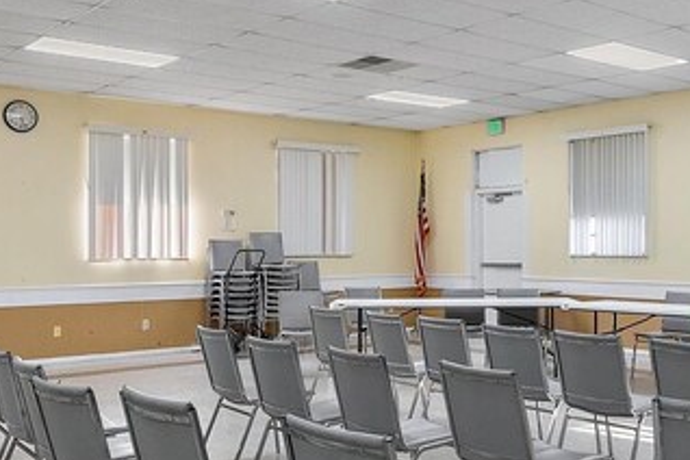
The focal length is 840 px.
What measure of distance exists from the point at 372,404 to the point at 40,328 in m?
7.03

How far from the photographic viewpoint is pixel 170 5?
6.29 m

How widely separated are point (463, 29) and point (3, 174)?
5526mm

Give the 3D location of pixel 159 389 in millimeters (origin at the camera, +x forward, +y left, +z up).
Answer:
(8226, 1697, -1494)

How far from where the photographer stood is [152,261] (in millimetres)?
10537

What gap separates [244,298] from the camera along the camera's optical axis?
1063 cm

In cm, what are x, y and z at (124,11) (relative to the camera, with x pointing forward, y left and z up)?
(650, 157, 159)

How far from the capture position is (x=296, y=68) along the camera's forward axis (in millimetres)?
8322

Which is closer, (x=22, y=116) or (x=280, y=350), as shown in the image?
(x=280, y=350)

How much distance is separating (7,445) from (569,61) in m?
5.62

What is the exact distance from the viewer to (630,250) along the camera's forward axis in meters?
9.59

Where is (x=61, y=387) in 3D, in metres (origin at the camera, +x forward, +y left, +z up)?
(3.00, 0.93, -0.53)

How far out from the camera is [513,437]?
10.3 feet

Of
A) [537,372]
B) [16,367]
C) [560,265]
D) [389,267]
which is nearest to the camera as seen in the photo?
[16,367]

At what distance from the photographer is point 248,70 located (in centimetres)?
848

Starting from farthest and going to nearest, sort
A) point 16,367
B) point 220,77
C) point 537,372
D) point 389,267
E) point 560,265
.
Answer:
point 389,267, point 560,265, point 220,77, point 537,372, point 16,367

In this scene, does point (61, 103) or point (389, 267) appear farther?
point (389, 267)

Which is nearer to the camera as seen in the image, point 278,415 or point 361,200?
point 278,415

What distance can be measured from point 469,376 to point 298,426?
1.16 metres

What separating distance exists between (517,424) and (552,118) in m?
8.03

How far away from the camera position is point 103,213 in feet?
33.6

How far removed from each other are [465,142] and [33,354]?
604 centimetres

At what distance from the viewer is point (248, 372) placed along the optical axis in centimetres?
891
